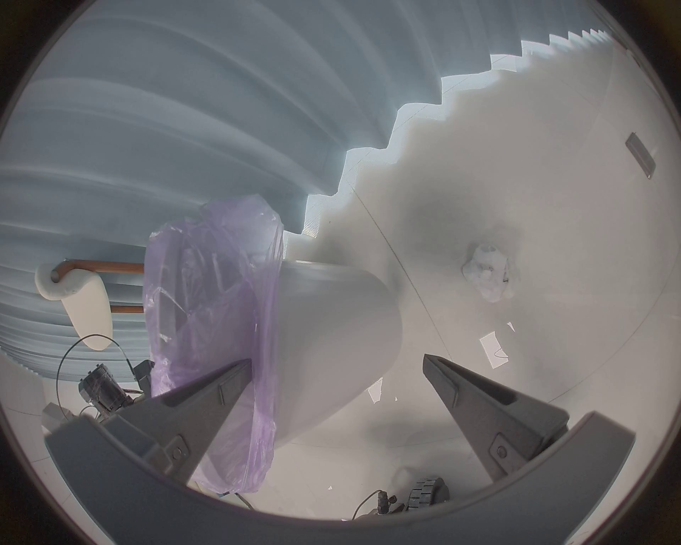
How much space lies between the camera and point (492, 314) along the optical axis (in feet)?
0.964

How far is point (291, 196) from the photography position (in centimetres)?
53.1

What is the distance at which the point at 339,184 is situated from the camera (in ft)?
1.800

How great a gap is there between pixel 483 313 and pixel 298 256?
566 mm

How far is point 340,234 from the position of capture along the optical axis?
0.533 metres

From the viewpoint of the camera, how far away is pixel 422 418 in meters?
0.343

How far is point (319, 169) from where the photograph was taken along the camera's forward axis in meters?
0.436

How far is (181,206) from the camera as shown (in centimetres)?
38.2

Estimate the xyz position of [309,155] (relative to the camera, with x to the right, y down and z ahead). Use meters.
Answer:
(-0.074, -0.288, 0.397)

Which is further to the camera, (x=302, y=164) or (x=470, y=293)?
(x=302, y=164)

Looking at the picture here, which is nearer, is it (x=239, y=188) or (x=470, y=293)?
(x=470, y=293)

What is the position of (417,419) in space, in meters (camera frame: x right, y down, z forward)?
(0.189, 0.351, 0.349)

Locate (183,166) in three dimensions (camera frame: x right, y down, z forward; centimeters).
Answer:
(-33.9, -23.4, 28.8)

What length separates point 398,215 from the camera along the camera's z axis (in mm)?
426

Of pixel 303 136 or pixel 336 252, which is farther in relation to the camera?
pixel 336 252

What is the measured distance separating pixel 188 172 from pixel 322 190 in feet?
1.144

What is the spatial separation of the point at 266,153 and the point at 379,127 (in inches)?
10.84

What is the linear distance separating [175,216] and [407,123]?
2.271 feet

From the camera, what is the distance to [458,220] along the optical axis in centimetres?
34.2

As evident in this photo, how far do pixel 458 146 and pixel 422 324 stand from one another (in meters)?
0.428

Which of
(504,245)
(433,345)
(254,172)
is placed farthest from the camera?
(254,172)

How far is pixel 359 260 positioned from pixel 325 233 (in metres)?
0.156

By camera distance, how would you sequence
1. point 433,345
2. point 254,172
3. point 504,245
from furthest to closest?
point 254,172
point 433,345
point 504,245
